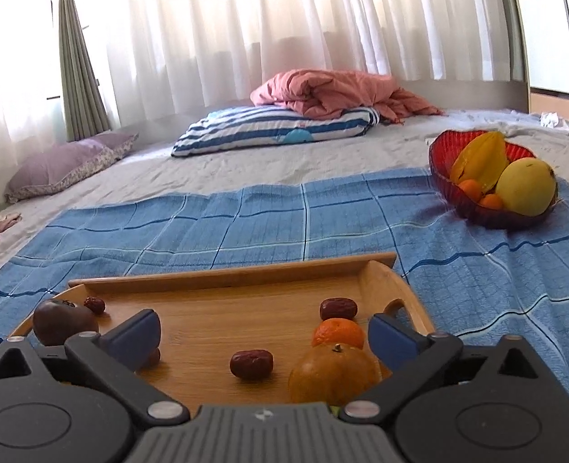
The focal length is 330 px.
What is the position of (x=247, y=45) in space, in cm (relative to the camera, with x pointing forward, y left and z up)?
(144.4, 16.9, 89.0)

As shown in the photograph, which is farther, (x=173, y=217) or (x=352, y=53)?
(x=352, y=53)

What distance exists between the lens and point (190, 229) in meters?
0.490

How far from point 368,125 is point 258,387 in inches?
39.59

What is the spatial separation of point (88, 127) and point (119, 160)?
28.5cm

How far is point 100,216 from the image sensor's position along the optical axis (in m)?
0.597

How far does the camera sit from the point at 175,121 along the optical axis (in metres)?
1.602

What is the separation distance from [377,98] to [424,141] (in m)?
0.422

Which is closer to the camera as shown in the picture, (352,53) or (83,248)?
(83,248)

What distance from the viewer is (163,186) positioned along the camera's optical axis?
809 millimetres

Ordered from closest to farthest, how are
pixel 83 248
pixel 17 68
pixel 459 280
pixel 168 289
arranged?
pixel 459 280
pixel 168 289
pixel 83 248
pixel 17 68

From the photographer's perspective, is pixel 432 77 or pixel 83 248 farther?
pixel 432 77

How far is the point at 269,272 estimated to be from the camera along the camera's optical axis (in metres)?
0.335

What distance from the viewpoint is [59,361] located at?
7.1 centimetres

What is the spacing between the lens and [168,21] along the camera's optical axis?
137.3 cm

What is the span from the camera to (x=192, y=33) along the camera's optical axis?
4.596ft

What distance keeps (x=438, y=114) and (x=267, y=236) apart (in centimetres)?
119.0

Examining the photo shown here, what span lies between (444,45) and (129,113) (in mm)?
1655

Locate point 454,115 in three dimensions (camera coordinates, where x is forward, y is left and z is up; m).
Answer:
(1.225, -0.713, 0.478)

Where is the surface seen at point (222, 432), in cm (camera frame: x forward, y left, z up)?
(5.0, 1.0, -3.5)

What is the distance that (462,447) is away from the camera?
0.043 m

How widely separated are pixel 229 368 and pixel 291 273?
123 mm

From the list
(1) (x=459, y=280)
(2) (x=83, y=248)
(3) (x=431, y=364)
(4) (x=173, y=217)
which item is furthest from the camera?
(4) (x=173, y=217)
